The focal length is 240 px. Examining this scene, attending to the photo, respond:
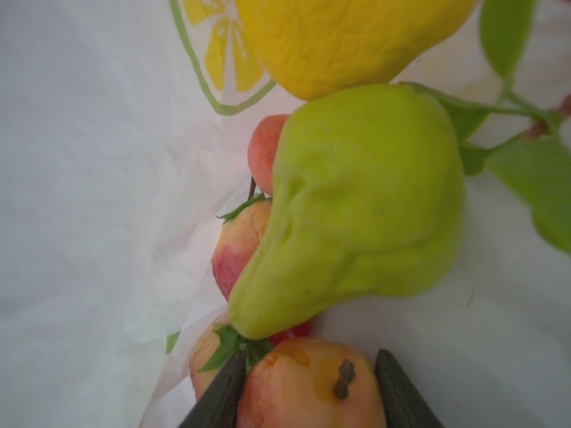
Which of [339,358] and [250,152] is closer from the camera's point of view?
[339,358]

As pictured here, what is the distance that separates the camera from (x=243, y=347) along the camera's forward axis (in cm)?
9.6

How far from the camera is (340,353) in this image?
0.291 ft

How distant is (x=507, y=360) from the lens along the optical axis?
71 millimetres

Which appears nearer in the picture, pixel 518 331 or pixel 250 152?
pixel 518 331

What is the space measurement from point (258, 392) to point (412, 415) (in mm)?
45

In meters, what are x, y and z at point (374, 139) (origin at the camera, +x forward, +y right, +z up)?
(0.064, 0.024, 0.019)

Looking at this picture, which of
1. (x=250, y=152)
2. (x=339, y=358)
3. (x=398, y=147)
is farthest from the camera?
(x=250, y=152)

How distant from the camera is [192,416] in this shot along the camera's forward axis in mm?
64

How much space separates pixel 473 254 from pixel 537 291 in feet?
0.057

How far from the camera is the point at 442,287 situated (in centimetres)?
8.5

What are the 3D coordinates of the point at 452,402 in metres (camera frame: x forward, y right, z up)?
(0.079, 0.055, -0.058)

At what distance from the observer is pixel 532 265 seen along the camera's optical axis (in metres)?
0.070

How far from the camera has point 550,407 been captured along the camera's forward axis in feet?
0.213

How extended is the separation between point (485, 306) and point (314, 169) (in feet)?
0.224

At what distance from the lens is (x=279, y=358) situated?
0.085m

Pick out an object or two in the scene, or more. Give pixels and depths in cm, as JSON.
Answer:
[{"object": "round red fruit", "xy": [307, 389], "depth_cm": 7.8}]

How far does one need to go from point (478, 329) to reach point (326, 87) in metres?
0.087
